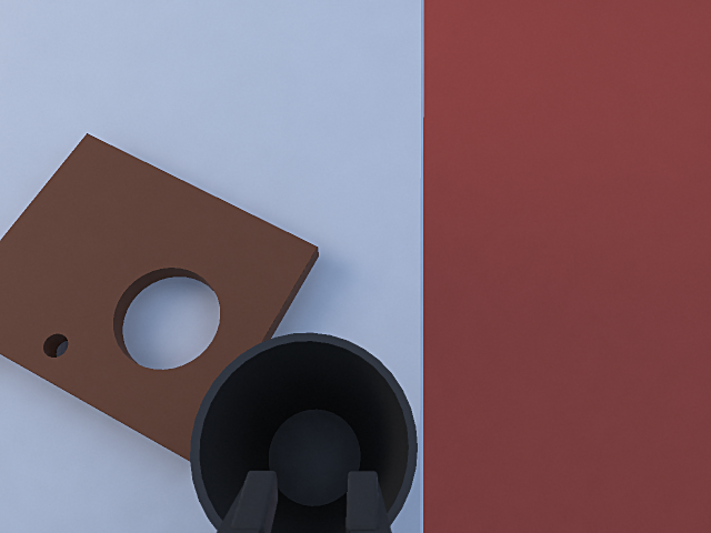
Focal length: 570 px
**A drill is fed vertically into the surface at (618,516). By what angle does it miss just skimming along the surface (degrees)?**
90

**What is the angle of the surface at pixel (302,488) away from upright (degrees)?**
90

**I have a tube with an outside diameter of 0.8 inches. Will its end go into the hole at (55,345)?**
no

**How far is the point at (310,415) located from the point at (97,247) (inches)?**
5.8

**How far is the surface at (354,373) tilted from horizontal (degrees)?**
84

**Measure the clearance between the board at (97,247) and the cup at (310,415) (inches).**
0.9

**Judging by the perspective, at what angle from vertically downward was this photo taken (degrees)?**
21

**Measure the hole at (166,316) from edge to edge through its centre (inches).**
2.2

